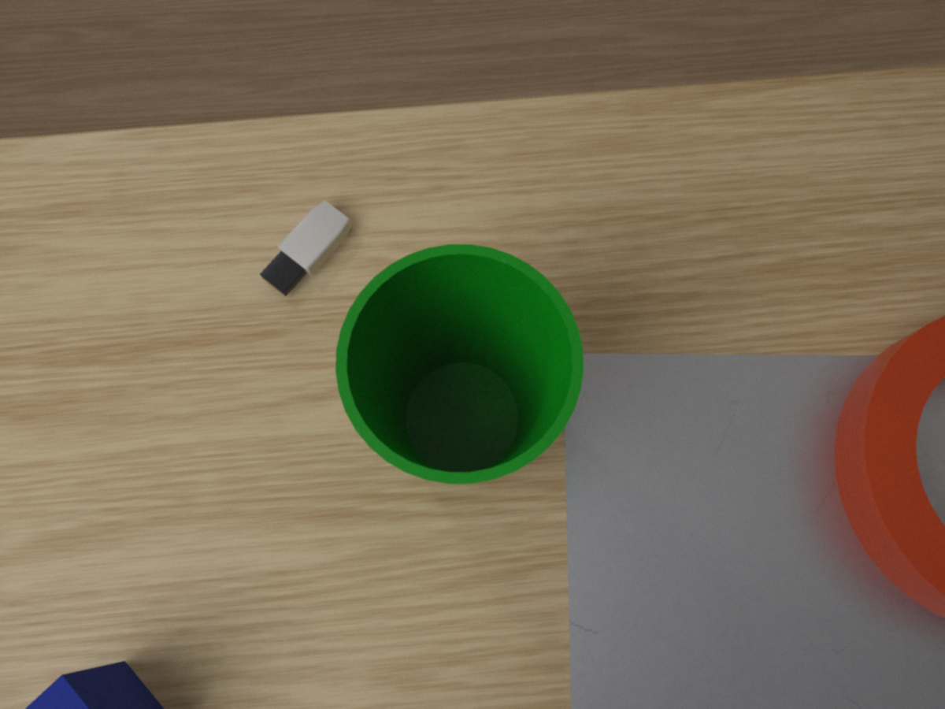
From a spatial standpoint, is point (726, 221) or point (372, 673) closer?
point (372, 673)

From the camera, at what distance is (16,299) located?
318 mm

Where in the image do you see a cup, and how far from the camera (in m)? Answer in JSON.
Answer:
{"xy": [459, 364], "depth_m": 0.308}

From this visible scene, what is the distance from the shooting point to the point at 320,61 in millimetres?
1317

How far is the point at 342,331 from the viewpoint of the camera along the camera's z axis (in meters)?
0.227

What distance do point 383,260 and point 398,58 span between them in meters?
1.085

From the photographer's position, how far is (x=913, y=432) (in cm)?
28.1

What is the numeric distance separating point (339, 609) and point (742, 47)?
1270 mm

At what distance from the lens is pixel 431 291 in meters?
0.252

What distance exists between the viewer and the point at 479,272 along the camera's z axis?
0.242m

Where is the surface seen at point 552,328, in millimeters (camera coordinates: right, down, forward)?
(23, -7, 239)

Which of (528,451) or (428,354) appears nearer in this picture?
(528,451)

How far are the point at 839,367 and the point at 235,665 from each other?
0.237m

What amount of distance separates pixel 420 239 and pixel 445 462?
86 mm

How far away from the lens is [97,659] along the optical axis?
11.22 inches

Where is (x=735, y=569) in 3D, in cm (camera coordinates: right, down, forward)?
(9.1, 7.4, 29.3)

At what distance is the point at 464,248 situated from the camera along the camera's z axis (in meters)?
0.234

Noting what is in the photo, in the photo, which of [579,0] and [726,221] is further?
[579,0]
